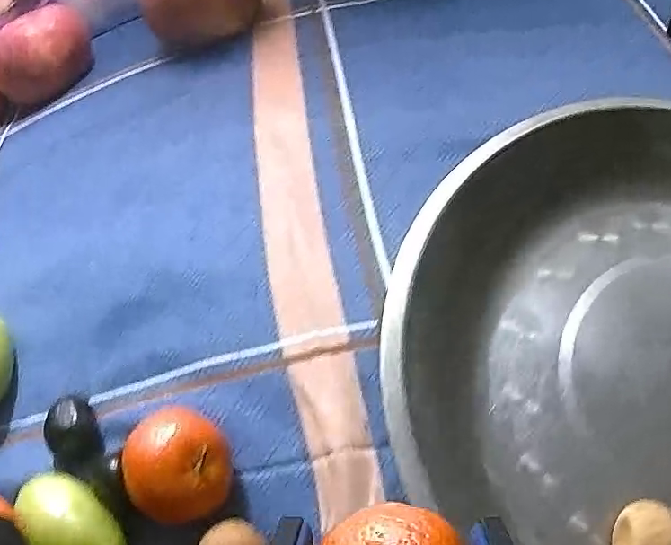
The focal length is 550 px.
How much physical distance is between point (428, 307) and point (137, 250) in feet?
0.47

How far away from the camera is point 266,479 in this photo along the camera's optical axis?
0.19m

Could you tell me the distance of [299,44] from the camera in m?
0.31

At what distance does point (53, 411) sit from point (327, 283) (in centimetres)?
12.5

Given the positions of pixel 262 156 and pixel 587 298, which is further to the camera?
pixel 262 156

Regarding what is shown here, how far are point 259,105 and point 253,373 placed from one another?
0.15m

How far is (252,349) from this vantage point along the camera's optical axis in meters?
0.21

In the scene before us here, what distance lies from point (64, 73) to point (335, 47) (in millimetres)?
192

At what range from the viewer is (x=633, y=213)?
0.21 meters

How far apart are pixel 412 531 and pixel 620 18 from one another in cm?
32.3

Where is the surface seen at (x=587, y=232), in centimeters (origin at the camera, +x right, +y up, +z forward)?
(10.2, 2.0, 21.1)

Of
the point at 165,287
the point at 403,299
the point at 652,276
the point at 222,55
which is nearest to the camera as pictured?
the point at 403,299

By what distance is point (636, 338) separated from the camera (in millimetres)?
186

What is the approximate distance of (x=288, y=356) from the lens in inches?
8.17

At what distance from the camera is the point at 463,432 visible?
0.570 ft

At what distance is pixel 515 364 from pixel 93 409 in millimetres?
173

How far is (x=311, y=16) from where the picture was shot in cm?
32.3

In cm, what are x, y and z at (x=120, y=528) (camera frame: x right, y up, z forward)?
(-8.1, -8.9, 17.5)

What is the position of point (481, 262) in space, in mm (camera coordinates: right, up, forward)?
(53, 5, 200)

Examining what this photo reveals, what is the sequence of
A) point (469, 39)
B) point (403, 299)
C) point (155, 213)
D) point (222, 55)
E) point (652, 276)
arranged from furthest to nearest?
point (222, 55) → point (469, 39) → point (155, 213) → point (652, 276) → point (403, 299)

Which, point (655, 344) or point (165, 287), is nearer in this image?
point (655, 344)

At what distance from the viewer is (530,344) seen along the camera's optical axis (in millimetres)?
193

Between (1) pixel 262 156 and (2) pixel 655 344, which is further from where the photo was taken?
(1) pixel 262 156
